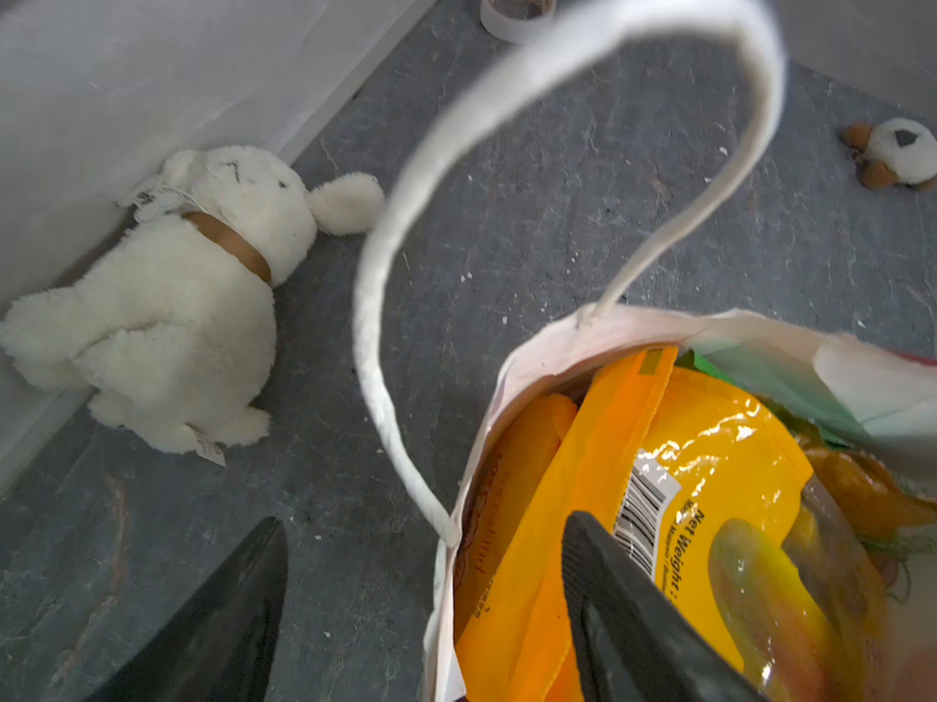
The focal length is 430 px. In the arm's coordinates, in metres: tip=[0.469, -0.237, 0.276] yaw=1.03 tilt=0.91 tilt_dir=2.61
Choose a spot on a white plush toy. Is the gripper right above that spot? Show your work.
White plush toy: pixel (160, 330)
Where the gripper would land: (426, 524)
Gap right in the image ~ -0.167 m
Gap up in the image ~ 0.106 m
Image right, in the arm's axes = (cos(yaw), sin(yaw)) = (cos(1.03), sin(1.03)) = (0.515, 0.857)
Image up, in the arm's axes = (-sin(yaw), cos(yaw)) = (-0.857, 0.515)
Move = gap right * image right + gap up * image up = -0.167 * (0.515, 0.857) + 0.106 * (-0.857, 0.515) = (-0.177, -0.089) m
New position = tip + move = (0.469, -0.237) + (-0.177, -0.089) = (0.292, -0.326) m
Length of the move = sqrt((-0.177)**2 + (-0.089)**2) = 0.198 m
Lined up (within 0.02 m)? 0.198 >= 0.02, so no
